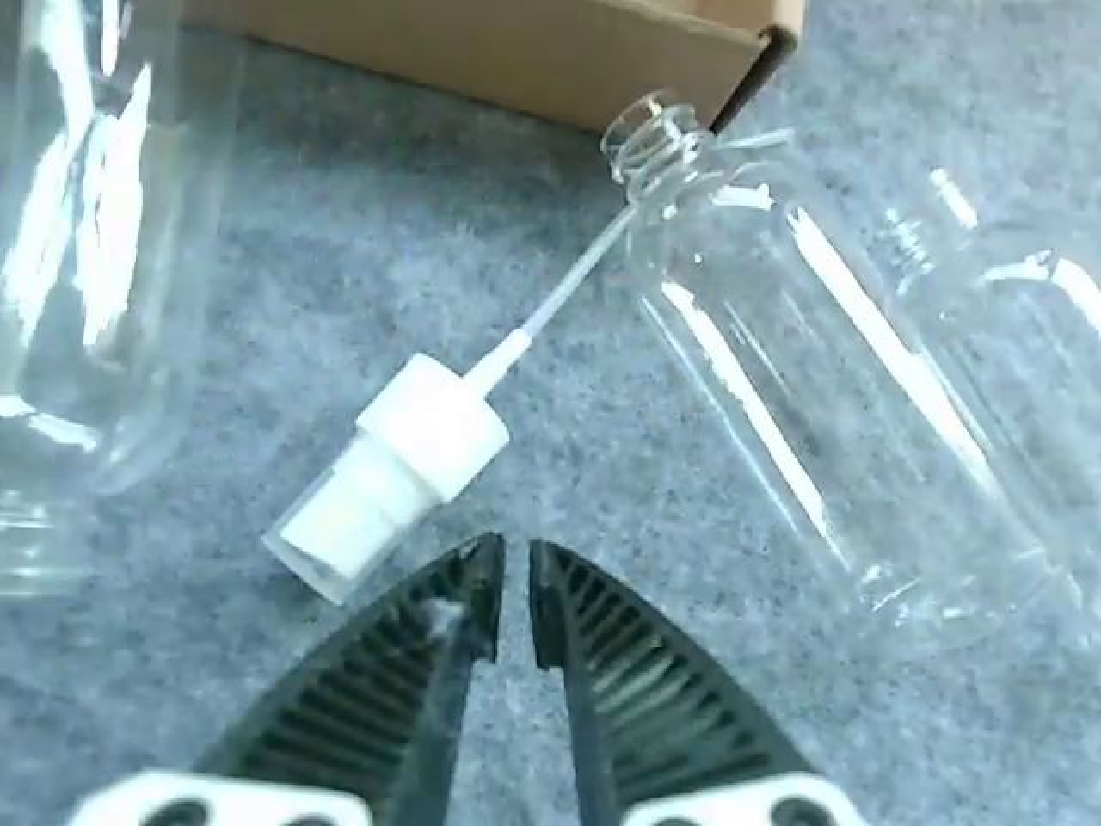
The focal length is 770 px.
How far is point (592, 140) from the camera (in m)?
0.166
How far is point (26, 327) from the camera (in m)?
0.131
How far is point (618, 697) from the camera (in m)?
0.089
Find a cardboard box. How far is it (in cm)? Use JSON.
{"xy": [568, 61], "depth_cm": 14.6}
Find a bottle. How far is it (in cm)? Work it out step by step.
Pixel: (754, 283)
Edges: (635, 104), (989, 631)
Span in pixels = sqrt((989 - 635)^2 + (631 - 104)^2) = 635 px
True span: about 13.0 cm
Distance from the camera = focal length * true span / span in pixels = 770 * 13.0 / 635 = 15.8 cm
